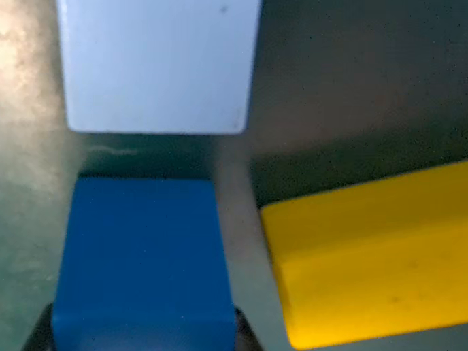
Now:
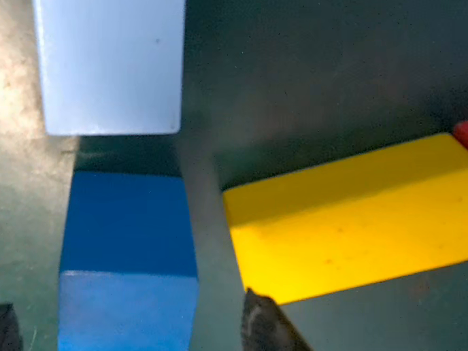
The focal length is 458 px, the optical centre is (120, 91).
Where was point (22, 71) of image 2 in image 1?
[39, 45]
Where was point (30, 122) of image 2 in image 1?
[49, 109]
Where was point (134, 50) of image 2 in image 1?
[188, 22]
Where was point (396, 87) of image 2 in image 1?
out of view
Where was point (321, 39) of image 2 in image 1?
[434, 12]
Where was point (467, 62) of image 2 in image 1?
out of view
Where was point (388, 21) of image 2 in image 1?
out of view
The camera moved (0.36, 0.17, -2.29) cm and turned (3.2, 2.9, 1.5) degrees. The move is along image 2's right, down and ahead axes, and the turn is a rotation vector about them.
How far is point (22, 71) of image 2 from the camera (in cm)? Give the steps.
Match in image 1: (39, 45)
Lens distortion: small
With the camera's turn undone = (39, 45) rotated by (-3.2, -2.9, -1.5) degrees = (14, 73)
Disparity in x = 14 - 22 = -8 px, too small to triangulate
Depth ~ 10.5 cm
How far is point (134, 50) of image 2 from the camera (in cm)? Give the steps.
Match in image 1: (188, 22)
Lens distortion: small, but non-square pixels can throw off triangulation
Depth ~ 9.1 cm
